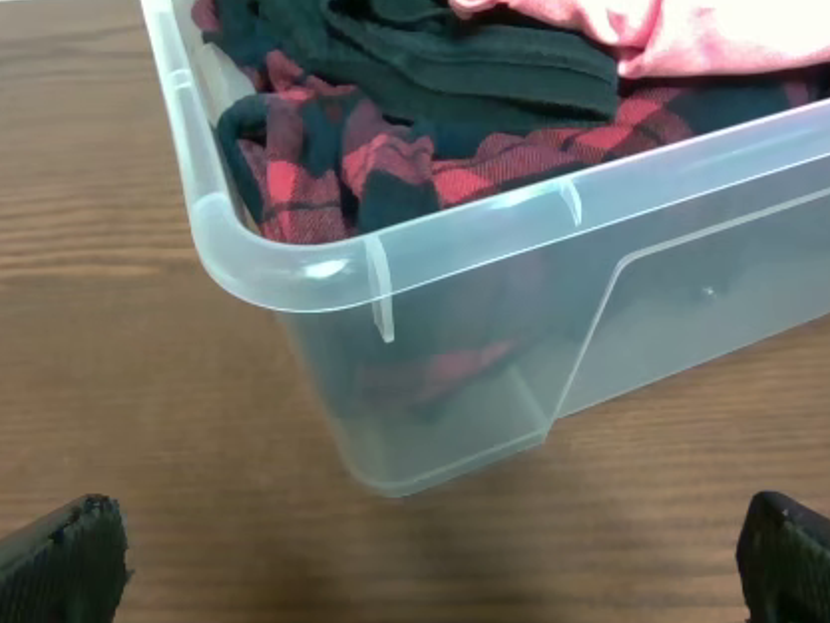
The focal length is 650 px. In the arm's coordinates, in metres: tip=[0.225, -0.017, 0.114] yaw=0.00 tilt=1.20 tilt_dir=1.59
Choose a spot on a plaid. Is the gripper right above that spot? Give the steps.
Plaid: pixel (377, 162)
Where the gripper would land: below the image
Offset right in the image ≈ -0.009 m
Offset up in the image ≈ 0.089 m
Image right, in the arm's axes = (cos(yaw), sin(yaw)) = (cos(0.00), sin(0.00)) = (1.000, 0.000)
Image up, in the arm's axes = (-sin(yaw), cos(yaw)) = (0.000, 1.000)
Move = offset right × image right + offset up × image up = -0.009 × (1.000, 0.000) + 0.089 × (0.000, 1.000) = (-0.009, 0.089) m
New position = tip + move = (0.225, -0.017) + (-0.009, 0.089) = (0.216, 0.072) m
Distance to move = √((-0.009)² + 0.089²) = 0.089 m
Lined up (within 0.02 m)? 0.089 ≥ 0.02, so no
